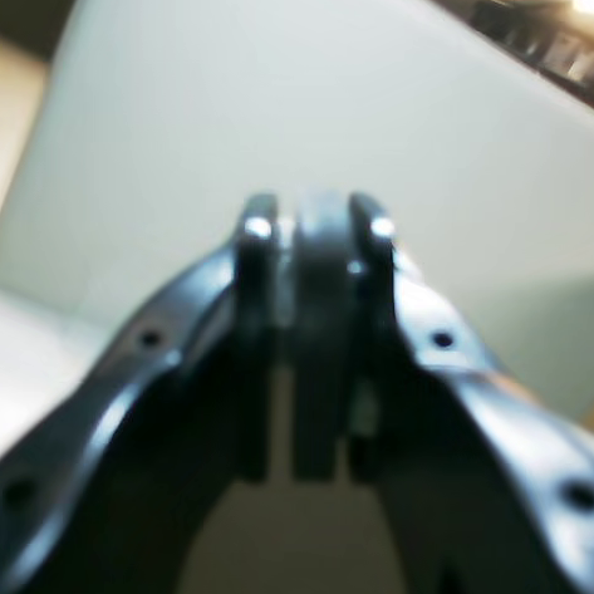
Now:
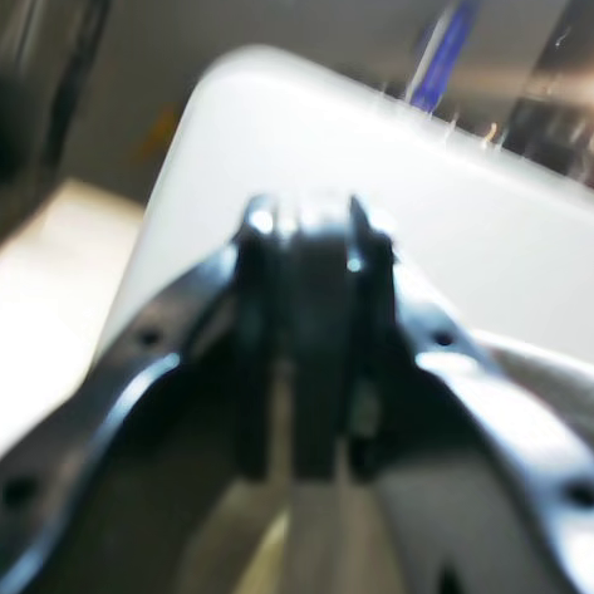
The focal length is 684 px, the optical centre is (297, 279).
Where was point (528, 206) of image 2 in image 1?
[467, 81]
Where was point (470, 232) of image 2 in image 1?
[405, 105]
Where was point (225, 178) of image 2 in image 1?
[144, 23]
